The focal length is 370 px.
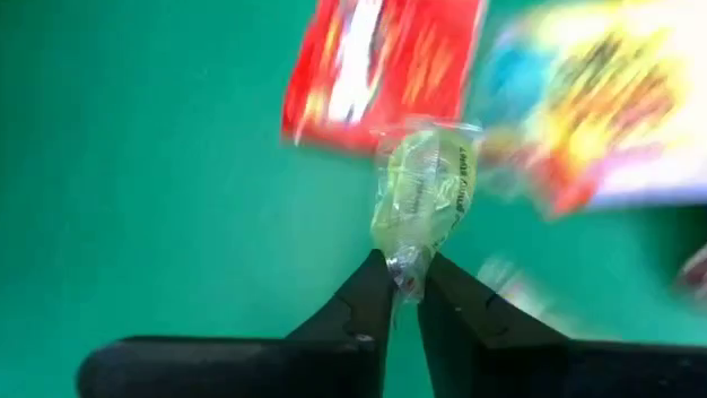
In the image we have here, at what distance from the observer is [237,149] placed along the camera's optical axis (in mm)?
151

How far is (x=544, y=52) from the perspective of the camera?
0.142 m

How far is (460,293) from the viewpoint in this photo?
7.4 cm

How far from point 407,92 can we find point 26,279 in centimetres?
17.0

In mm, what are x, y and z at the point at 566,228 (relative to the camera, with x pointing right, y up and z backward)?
(79, -11, -134)

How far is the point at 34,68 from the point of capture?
0.545 ft

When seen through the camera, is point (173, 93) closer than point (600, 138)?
No

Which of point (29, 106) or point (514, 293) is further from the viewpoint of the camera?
point (29, 106)

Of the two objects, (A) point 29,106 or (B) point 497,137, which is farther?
(A) point 29,106

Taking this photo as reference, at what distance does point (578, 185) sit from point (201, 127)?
0.490 feet

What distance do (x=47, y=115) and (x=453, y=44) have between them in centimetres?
17.9

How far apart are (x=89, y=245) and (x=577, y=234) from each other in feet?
0.623

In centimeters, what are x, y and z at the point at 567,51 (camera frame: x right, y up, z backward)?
(8.1, 5.6, -13.8)

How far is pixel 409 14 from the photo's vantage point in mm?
155

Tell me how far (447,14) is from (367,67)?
0.140 feet

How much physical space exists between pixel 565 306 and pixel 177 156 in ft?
0.525

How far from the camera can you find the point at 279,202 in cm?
14.5

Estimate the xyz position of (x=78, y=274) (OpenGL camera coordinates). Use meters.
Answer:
(-0.110, -0.030, -0.144)

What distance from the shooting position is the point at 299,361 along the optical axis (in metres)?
0.035

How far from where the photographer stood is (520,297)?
128 mm

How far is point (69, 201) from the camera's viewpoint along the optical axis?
151mm
